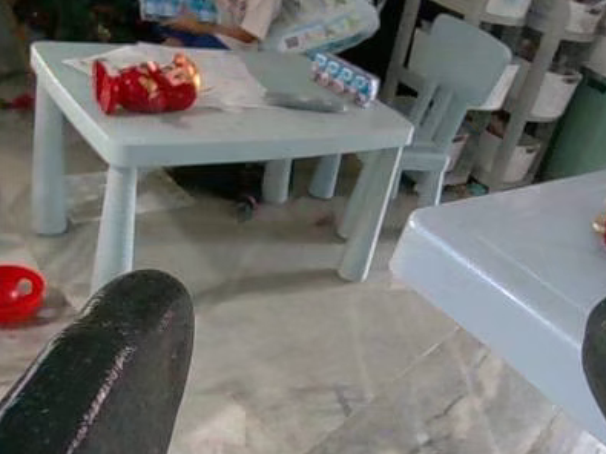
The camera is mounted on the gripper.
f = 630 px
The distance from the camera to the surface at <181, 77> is 1.15 m.
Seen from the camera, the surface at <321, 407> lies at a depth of 1.22 m.
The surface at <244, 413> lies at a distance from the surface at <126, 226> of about 0.41 m.
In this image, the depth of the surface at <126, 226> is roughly 1.12 m.
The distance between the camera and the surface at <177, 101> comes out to 1.15 m.
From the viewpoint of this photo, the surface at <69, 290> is 1.40 m away.
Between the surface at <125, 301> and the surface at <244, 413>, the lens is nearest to the surface at <125, 301>.
